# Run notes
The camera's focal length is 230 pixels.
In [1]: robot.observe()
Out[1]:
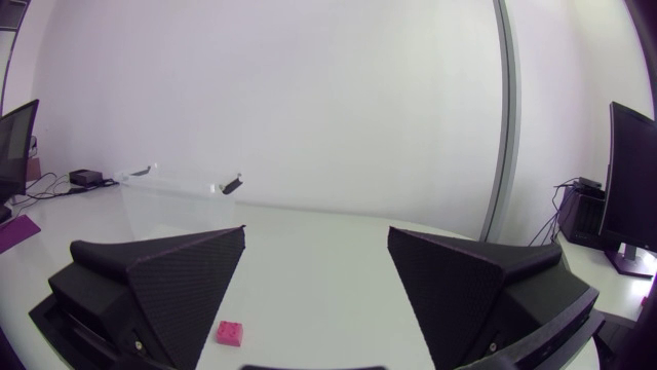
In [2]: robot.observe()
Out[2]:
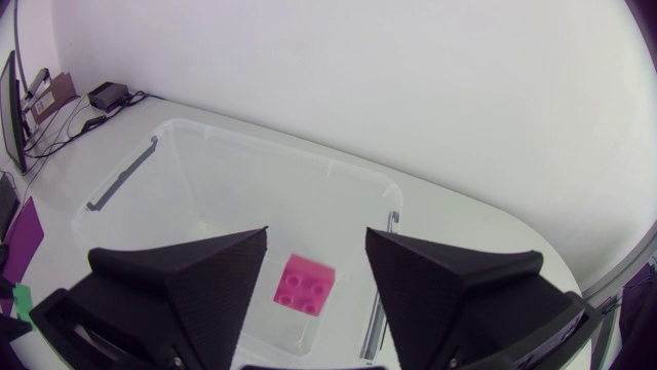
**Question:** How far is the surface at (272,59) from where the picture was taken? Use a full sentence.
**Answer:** Seen from the camera, the surface at (272,59) lies at a depth of 43.7 centimetres.

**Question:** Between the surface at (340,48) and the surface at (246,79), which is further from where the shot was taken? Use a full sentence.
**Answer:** Of the surface at (246,79) and the surface at (340,48), the one sitting further away is the surface at (246,79).

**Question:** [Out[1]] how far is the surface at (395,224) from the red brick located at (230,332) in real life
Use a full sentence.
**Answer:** A straight line from the red brick located at (230,332) to the surface at (395,224) would be 61.7 centimetres long.

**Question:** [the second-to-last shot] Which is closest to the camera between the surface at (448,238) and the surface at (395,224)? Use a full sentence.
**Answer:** Looking at the surface at (448,238) and the surface at (395,224), the camera sits closer to the surface at (448,238).

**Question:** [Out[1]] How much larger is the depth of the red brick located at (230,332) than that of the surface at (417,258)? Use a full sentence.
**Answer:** Depth-wise, the red brick located at (230,332) exceeds the surface at (417,258) by 16.4 centimetres.

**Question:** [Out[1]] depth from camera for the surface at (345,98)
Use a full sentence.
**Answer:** The picture puts the surface at (345,98) at a depth of 75.9 centimetres.

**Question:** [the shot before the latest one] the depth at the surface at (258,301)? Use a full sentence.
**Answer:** The distance from the camera to the surface at (258,301) is 34.0 centimetres.

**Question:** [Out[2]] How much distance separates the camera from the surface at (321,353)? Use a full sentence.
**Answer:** By my estimate, the surface at (321,353) is 23.1 centimetres from the camera.

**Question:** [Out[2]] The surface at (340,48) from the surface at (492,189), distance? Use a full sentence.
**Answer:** The actual distance between the surface at (340,48) and the surface at (492,189) is close to 45.4 centimetres.

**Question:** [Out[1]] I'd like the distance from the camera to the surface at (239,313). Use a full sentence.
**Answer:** By my estimate, the surface at (239,313) is 30.3 centimetres from the camera.

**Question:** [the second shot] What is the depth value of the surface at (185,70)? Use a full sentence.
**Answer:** Along the camera's viewing axis, the surface at (185,70) is 52.9 centimetres out.

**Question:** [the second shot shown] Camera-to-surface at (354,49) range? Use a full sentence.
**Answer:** The surface at (354,49) appears at a camera distance of 37.2 centimetres.

